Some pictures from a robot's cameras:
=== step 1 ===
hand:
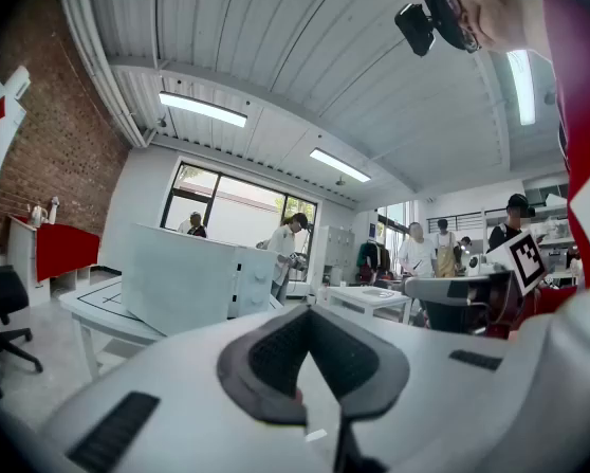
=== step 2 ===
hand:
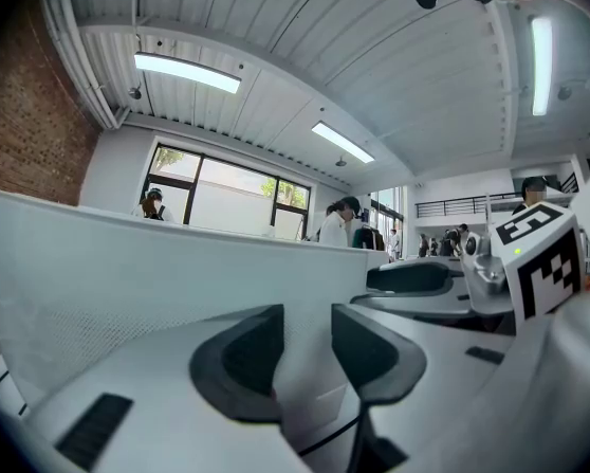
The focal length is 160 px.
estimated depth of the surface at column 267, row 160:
3.00 m
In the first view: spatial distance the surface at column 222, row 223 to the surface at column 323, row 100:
2.88 m
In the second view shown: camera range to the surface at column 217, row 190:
2.83 m
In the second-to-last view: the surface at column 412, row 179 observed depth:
2.67 m
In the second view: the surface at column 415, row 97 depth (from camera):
1.20 m
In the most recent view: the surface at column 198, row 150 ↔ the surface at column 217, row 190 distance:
0.84 m
